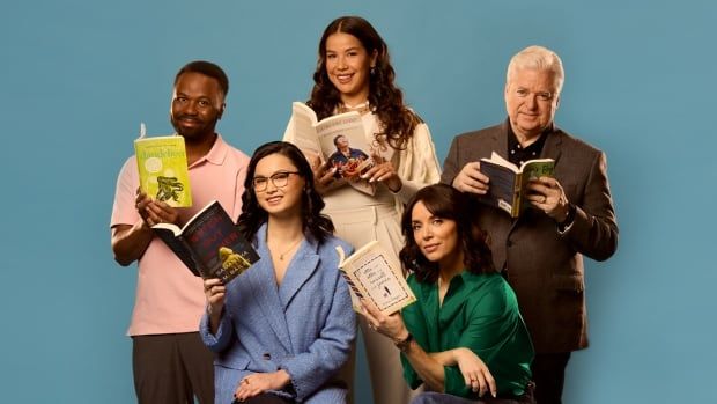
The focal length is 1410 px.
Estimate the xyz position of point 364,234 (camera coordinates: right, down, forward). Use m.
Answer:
(0.02, 0.11, 5.00)

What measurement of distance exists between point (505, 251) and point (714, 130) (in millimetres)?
1788

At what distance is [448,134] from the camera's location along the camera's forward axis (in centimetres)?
620

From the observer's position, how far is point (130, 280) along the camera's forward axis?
6.48 metres

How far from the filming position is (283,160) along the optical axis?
4.73 metres

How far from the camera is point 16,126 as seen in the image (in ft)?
21.4

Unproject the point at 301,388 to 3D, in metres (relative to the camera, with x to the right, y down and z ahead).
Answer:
(-0.18, 0.60, 4.55)

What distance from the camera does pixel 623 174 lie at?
6.14m

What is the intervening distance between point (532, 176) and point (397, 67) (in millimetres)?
1899

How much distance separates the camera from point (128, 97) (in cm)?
645

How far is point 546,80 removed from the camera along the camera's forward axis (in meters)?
4.65

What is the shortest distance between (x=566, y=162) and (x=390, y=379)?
1014mm

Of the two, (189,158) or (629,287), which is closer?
(189,158)

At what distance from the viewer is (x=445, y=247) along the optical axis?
4578mm

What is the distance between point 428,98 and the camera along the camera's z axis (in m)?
6.25

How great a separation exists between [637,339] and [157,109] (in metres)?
2.38

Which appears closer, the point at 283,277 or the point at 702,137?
the point at 283,277

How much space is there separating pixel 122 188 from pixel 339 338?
1.01m

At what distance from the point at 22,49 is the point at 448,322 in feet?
9.62

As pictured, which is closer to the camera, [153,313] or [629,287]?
[153,313]

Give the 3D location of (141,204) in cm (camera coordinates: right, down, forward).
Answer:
(-73, 1, 475)
